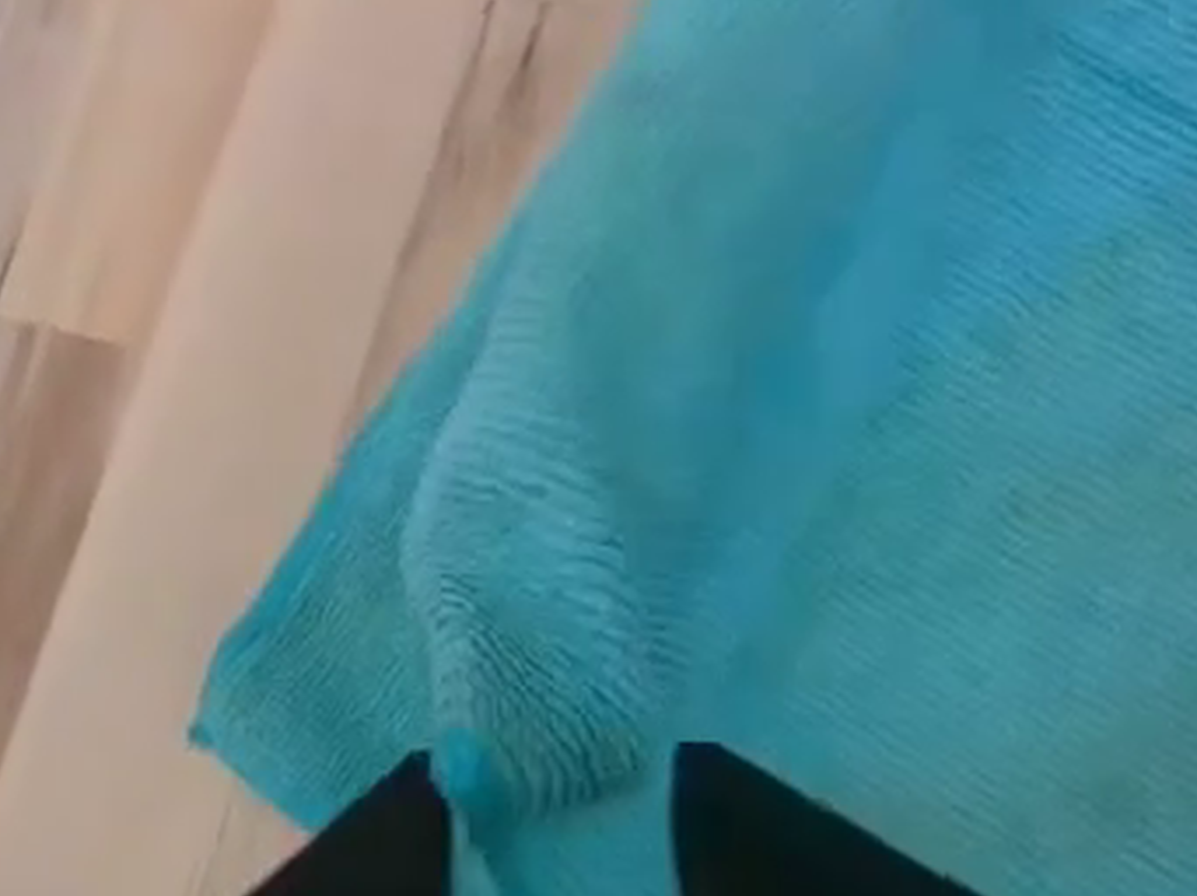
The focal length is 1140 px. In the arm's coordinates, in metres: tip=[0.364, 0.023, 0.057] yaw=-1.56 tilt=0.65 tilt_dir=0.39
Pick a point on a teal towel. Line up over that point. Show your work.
Teal towel: at (533, 677)
Spot straight below the gripper: (620, 822)
Offset right in the picture: about -0.006 m
Offset up in the picture: about 0.016 m
Picture right, in the arm's axes = (cos(yaw), sin(yaw)) = (cos(-1.56), sin(-1.56)) = (0.011, -1.000)
Picture up, in the arm's axes = (-sin(yaw), cos(yaw)) = (1.000, 0.011)
Move = offset right * picture right + offset up * picture up = -0.006 * (0.011, -1.000) + 0.016 * (1.000, 0.011) = (0.016, 0.006) m
Target = tip + move = (0.364, 0.023) + (0.016, 0.006) = (0.380, 0.029) m
Length of the move = sqrt(0.016^2 + 0.006^2) = 0.017 m
Lined up before the move (within 0.02 m)? 0.017 < 0.02, so yes
